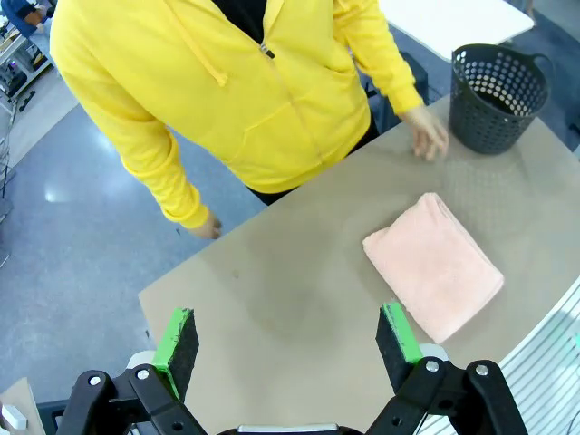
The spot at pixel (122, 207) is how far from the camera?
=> 202.2 centimeters, roughly.
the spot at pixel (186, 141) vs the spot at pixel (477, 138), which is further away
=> The spot at pixel (186, 141) is the more distant one.
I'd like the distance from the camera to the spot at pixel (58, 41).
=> Roughly 34.0 centimeters.
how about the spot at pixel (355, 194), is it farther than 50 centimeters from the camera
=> Yep
